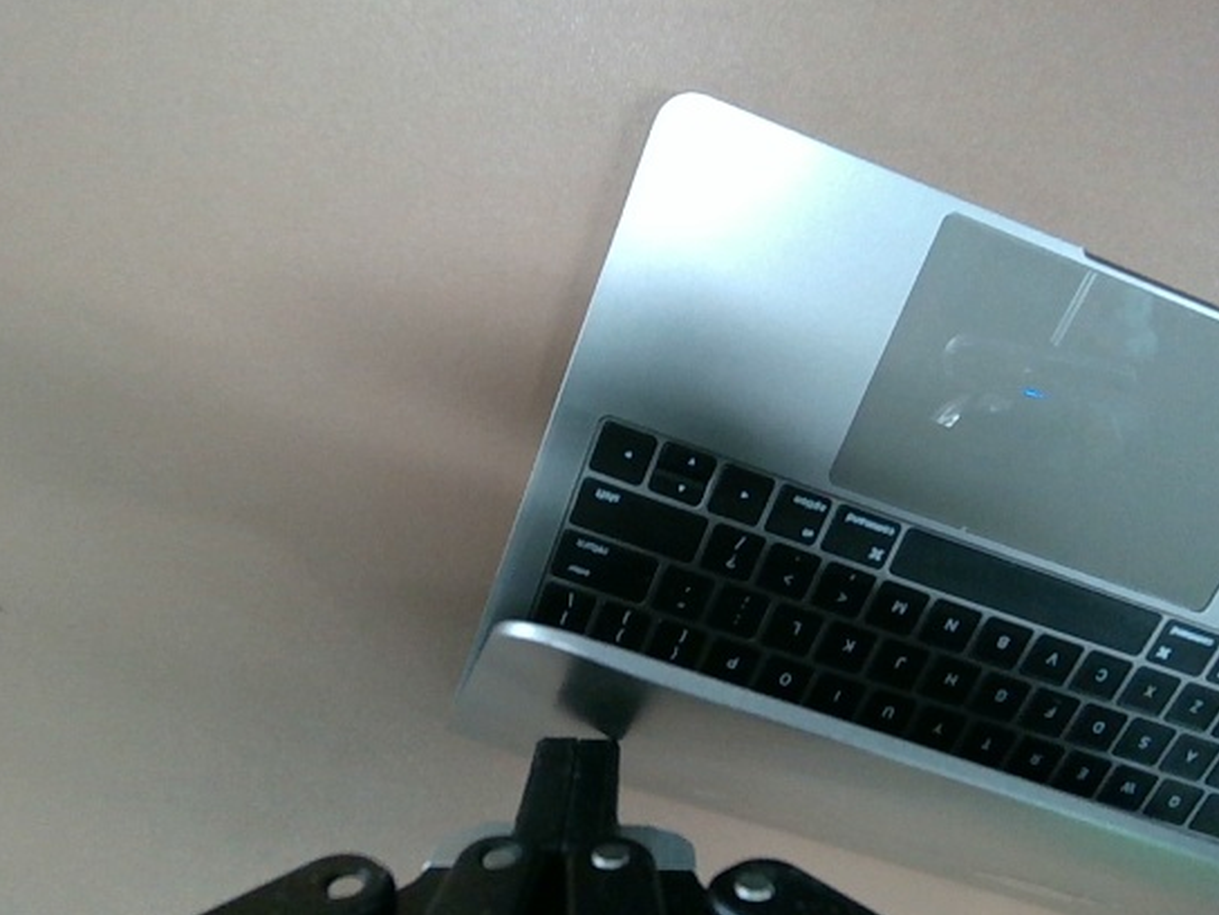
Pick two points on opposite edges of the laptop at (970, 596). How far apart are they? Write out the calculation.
Real size ~ 17.3 cm
Opposite edges: (889, 858), (1079, 248)
Size in pixels = sqrt((1079 - 889)**2 + (858 - 248)**2) = 639 px
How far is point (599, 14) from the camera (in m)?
0.228
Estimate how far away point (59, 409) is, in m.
0.259
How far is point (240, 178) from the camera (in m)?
0.239
